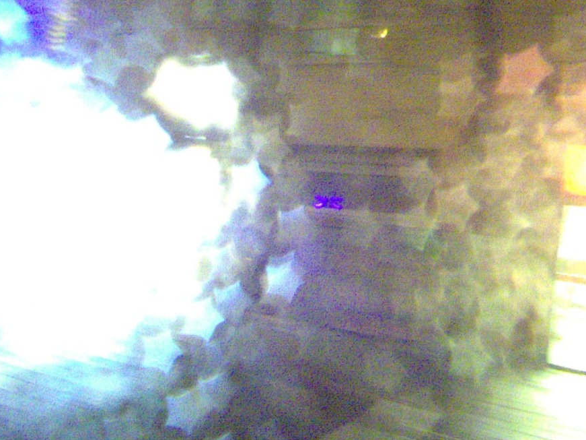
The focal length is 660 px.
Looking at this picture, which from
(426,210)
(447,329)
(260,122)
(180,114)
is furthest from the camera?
(180,114)

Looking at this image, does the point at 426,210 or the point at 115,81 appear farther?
the point at 115,81

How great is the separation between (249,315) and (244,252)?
38cm

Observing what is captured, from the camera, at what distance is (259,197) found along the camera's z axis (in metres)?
3.93

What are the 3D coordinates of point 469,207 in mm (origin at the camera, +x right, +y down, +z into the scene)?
(2443, -167, 9816)

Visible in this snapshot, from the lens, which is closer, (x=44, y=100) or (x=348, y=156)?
(x=348, y=156)

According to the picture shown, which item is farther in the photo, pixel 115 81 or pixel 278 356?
pixel 115 81

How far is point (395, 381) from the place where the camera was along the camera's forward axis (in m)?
6.04

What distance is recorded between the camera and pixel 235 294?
3.88m

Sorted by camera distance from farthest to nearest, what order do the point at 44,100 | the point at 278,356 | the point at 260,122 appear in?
the point at 44,100 → the point at 278,356 → the point at 260,122

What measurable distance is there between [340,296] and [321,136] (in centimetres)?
420

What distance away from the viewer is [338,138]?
997 centimetres

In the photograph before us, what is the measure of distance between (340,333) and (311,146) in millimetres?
4305

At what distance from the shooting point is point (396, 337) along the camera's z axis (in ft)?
19.8

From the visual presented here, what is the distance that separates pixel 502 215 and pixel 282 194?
4.17m

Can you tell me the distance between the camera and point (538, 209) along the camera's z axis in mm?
9623

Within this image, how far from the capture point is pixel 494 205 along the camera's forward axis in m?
9.82

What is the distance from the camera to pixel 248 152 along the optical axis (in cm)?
393

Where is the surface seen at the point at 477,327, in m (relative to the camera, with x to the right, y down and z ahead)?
(1.53, 0.87, 5.84)

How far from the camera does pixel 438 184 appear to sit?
930 cm

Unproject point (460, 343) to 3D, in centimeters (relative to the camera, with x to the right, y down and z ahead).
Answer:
(141, 102, 588)

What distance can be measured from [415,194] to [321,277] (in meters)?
3.72

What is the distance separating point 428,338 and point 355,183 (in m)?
5.35
